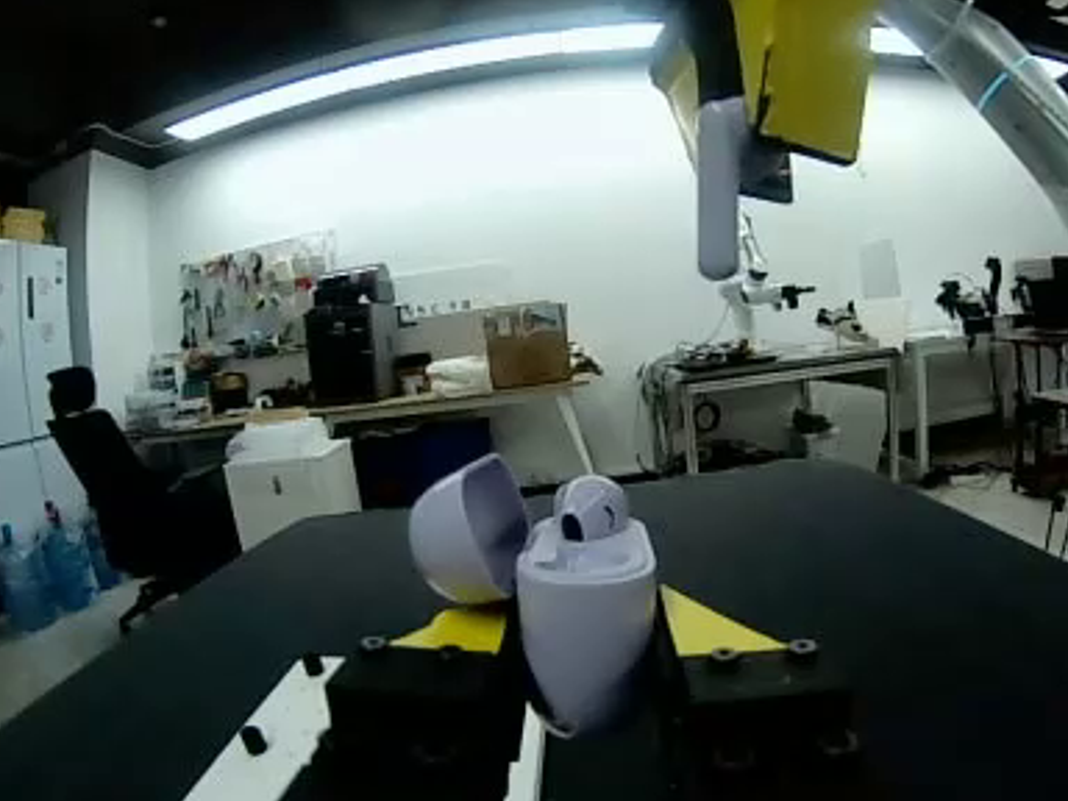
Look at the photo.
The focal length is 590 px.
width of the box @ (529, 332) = 0.33m
